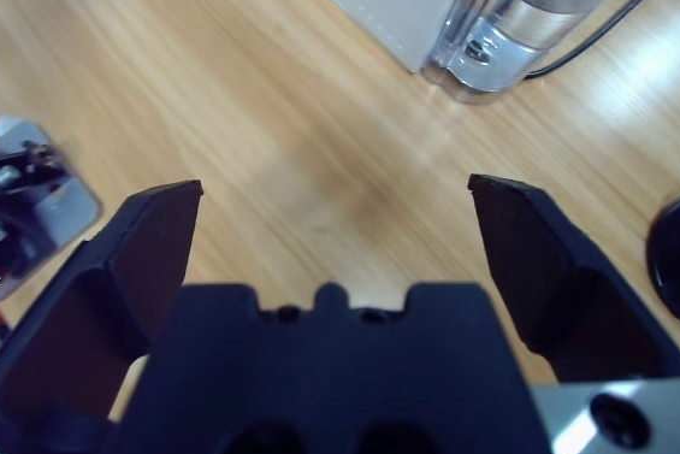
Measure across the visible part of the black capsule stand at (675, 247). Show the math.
Actual span ≈ 9.1 cm
Opposite edges: (675, 201), (675, 316)
Span in pixels = 316 - 201 = 115 px
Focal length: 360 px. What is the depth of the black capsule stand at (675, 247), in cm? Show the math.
Depth = focal length × actual span / span in pixels = 360 × 9.1 / 115 = 28.5 cm
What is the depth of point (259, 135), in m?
0.302
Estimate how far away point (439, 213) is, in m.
0.291
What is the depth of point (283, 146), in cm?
30.0
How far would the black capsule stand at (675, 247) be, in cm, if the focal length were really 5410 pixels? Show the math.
Depth = focal length × actual span / span in pixels = 5410 × 9.1 / 115 = 428.1 cm
